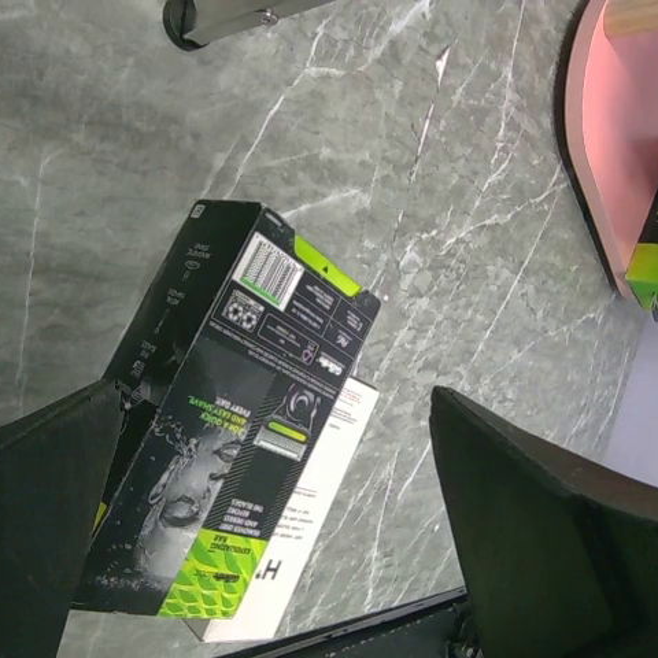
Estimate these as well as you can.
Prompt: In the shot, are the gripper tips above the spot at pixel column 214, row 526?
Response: Yes

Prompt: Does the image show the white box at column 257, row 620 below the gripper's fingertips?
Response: Yes

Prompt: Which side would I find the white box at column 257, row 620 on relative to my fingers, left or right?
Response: Left

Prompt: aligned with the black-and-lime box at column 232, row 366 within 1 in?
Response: No

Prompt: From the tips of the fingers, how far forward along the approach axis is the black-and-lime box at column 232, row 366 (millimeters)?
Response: 54 mm

